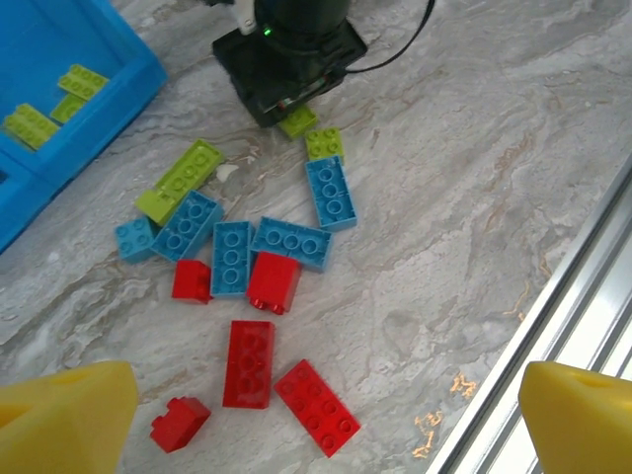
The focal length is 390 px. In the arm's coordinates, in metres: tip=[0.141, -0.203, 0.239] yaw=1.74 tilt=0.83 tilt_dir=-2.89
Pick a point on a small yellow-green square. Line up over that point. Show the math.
Small yellow-green square: pixel (323, 144)
Spot straight below the gripper: (350, 389)
Error right in the picture ≈ -0.019 m
Error up in the picture ≈ 0.209 m
Picture right, in the arm's axes = (cos(yaw), sin(yaw)) = (cos(1.74), sin(1.74)) = (-0.168, 0.986)
Picture up, in the arm's axes = (-sin(yaw), cos(yaw)) = (-0.986, -0.168)
Move = error right × picture right + error up × picture up = -0.019 × (-0.168, 0.986) + 0.209 × (-0.986, -0.168) = (-0.203, -0.054) m
New position = tip + move = (0.141, -0.203) + (-0.203, -0.054) = (-0.062, -0.257) m
Length of the move = √((-0.203)² + (-0.054)²) = 0.210 m
Lined up before moving (within 0.02 m)? 0.210 ≥ 0.02, so no
